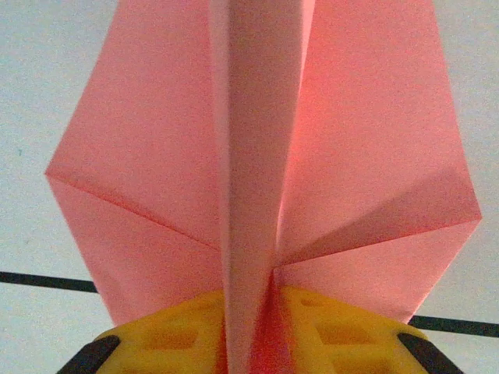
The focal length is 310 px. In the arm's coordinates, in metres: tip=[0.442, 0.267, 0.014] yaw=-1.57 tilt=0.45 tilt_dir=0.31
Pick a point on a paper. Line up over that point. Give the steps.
Paper: pixel (248, 144)
Spot straight below the gripper: (256, 303)
Offset right in the image: about -0.001 m
Offset up in the image: about 0.048 m
Image right, in the arm's axes = (cos(yaw), sin(yaw)) = (cos(-1.57), sin(-1.57)) = (0.001, -1.000)
Image up, in the arm's axes = (-sin(yaw), cos(yaw)) = (1.000, 0.001)
Move = offset right * image right + offset up * image up = -0.001 * (0.001, -1.000) + 0.048 * (1.000, 0.001) = (0.048, 0.001) m
Target = tip + move = (0.442, 0.267) + (0.048, 0.001) = (0.490, 0.268) m
Length of the move = sqrt(0.048^2 + 0.001^2) = 0.048 m
Already lined up (within 0.02 m)? 0.048 >= 0.02, so no
